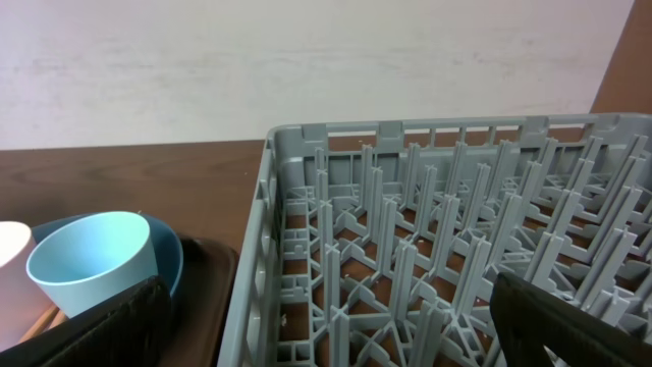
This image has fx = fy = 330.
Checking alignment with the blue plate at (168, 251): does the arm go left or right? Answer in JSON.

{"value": "left"}

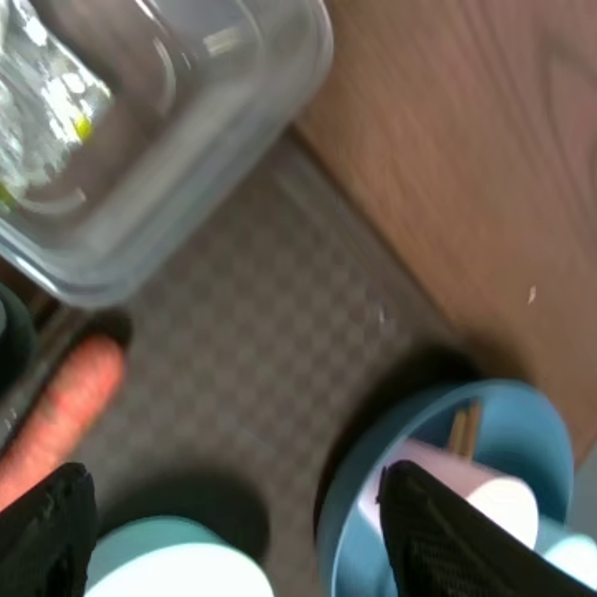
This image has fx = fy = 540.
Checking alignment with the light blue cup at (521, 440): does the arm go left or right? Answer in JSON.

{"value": "right"}

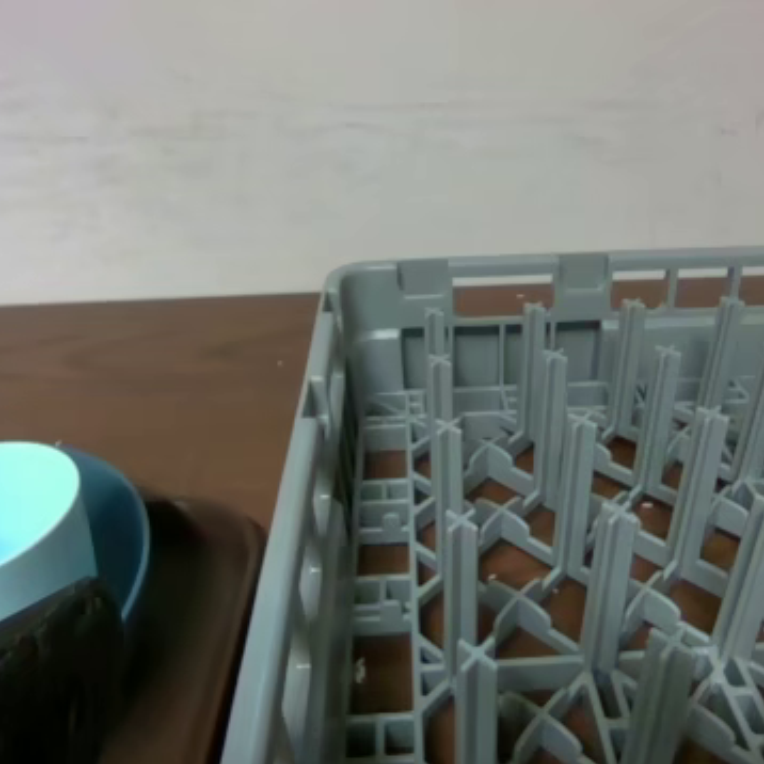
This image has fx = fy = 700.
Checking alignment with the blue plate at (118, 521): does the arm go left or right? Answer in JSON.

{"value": "left"}

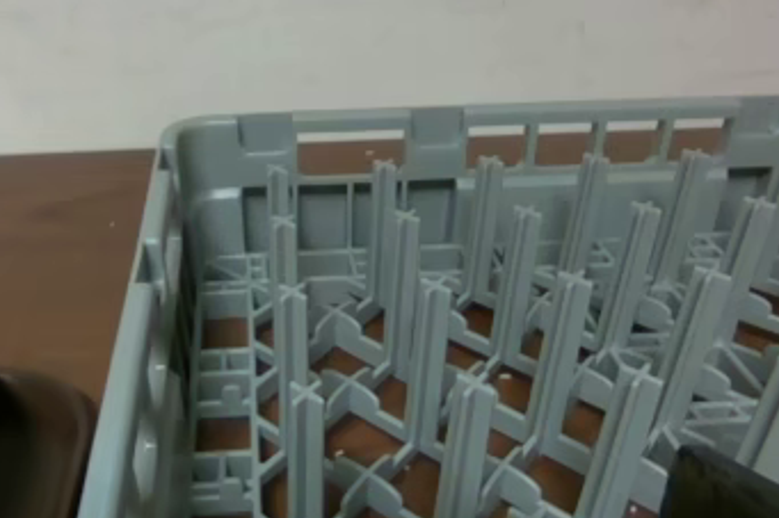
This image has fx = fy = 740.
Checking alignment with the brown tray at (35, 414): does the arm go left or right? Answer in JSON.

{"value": "left"}

